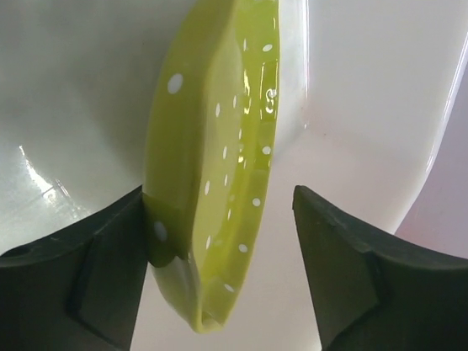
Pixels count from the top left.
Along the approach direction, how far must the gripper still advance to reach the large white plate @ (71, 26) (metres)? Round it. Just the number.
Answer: 0.06
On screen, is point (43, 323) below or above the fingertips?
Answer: Below.
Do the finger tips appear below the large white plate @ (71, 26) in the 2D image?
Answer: Yep.
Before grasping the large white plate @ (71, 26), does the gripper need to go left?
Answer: Yep.
